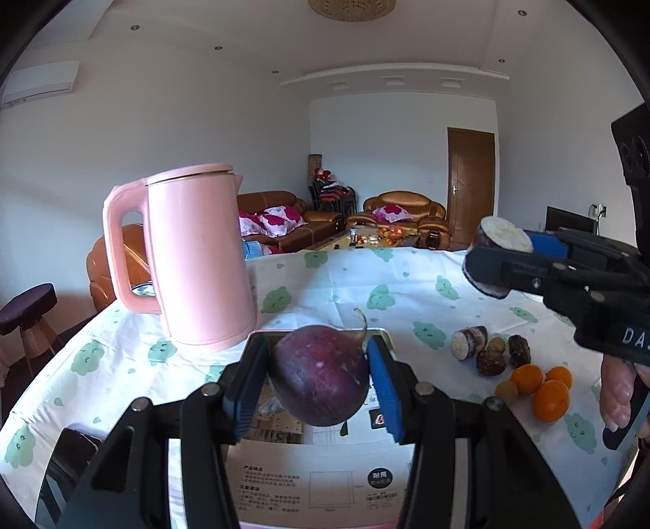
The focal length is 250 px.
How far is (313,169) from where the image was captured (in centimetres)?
442.8

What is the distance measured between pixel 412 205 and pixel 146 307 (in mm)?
3916

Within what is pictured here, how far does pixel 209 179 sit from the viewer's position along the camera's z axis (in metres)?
0.24

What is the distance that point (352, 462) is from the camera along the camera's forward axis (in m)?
0.15

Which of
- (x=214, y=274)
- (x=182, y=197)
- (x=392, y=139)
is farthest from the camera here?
(x=392, y=139)

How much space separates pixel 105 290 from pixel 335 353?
184.3cm

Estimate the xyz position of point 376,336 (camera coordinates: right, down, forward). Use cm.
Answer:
(2.8, 2.8, 11.4)

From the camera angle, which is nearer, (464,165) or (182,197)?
(182,197)

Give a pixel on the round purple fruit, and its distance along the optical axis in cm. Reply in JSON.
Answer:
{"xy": [320, 375], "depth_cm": 9.6}

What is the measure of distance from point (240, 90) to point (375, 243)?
2.83 meters

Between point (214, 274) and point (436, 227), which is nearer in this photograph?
point (214, 274)

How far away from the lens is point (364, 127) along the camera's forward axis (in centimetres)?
386.8

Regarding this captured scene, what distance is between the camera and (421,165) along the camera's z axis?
12.161ft

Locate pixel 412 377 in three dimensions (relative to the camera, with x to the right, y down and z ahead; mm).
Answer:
(36, 38, 85)

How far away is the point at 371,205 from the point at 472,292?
3750mm

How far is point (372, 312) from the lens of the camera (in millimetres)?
385

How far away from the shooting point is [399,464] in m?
0.15

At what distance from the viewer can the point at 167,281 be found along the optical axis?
25.8cm
